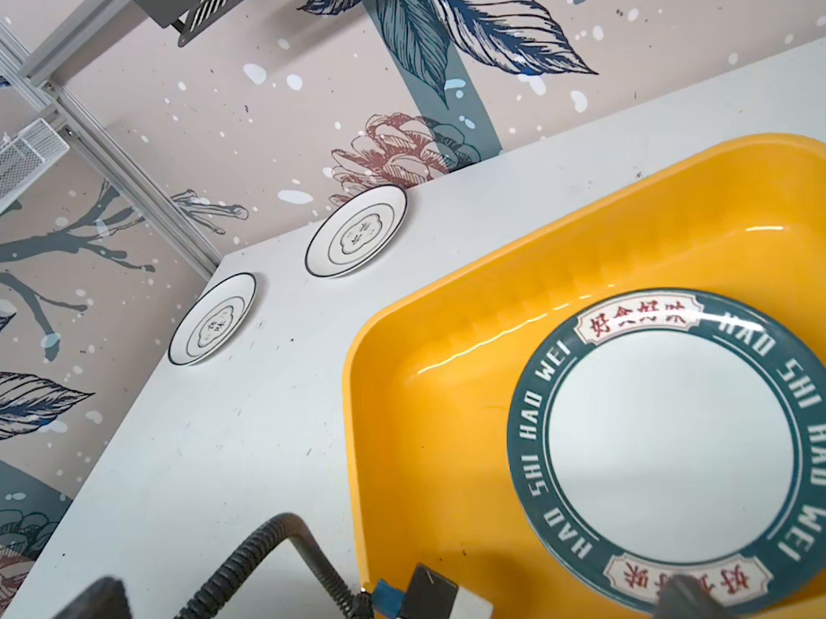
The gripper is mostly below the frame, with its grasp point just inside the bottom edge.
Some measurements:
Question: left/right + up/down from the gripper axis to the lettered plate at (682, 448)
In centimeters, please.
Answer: It's 17.7 cm to the right and 13.4 cm down in the gripper's frame.

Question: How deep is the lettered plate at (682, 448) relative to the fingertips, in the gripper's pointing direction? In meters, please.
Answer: Looks like 0.193 m.

